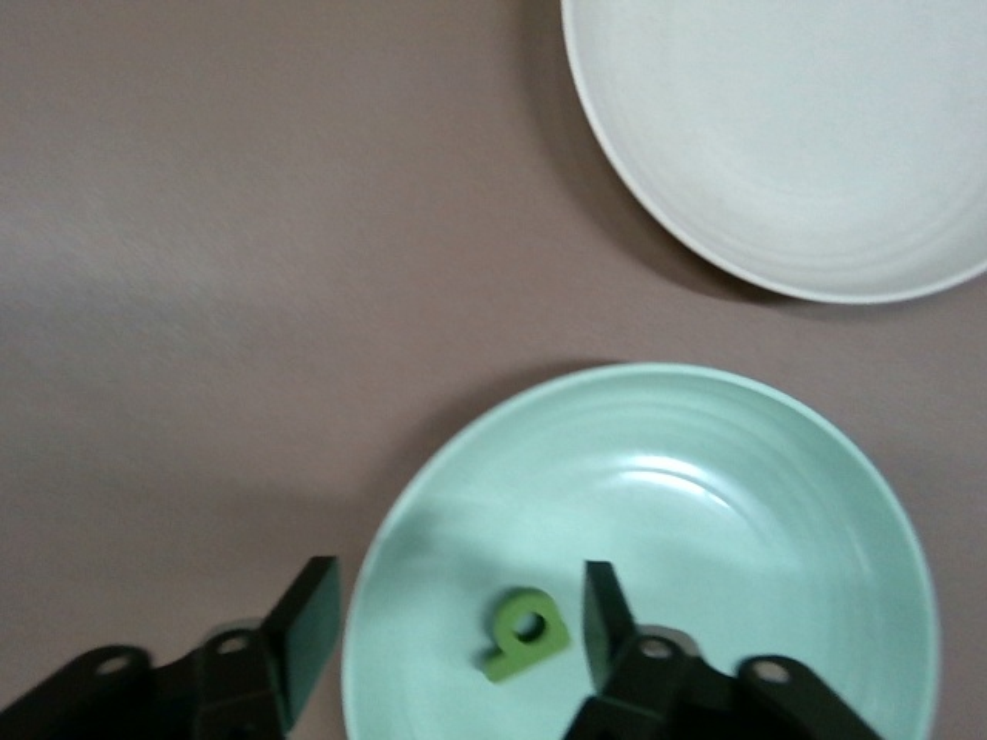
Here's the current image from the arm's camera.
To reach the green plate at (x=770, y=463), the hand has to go right.
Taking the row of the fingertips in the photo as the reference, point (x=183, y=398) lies above it.
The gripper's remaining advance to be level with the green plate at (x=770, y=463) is 5 centimeters.
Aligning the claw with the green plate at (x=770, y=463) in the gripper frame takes 11 centimeters right and 3 centimeters up.
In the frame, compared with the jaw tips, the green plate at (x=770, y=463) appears higher.
